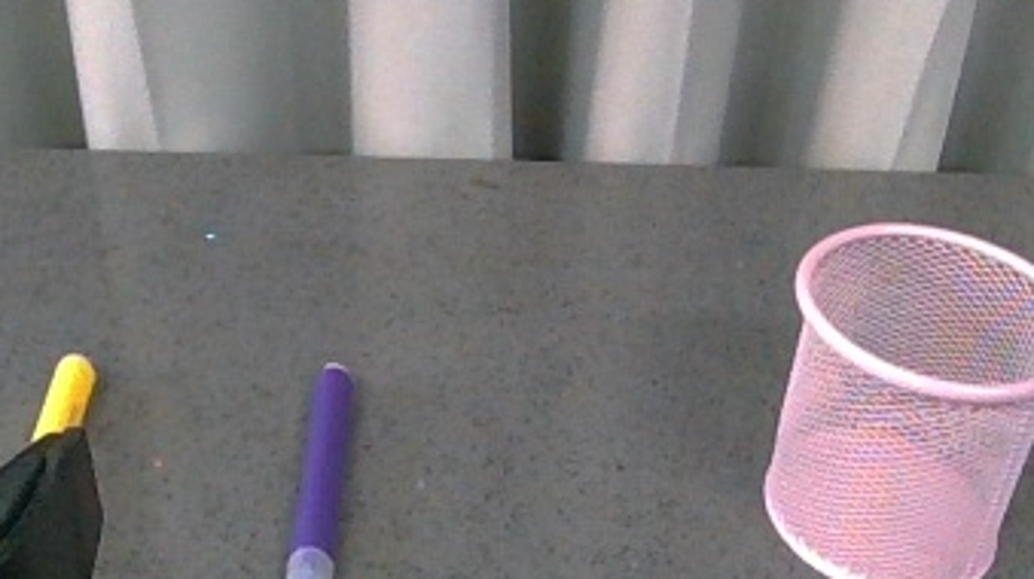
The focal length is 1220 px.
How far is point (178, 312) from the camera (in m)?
0.540
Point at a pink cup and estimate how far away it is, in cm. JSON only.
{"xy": [937, 342], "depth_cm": 42.7}
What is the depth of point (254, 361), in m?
0.511
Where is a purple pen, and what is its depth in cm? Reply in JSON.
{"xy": [315, 525], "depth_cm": 42.0}
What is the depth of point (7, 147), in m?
0.675
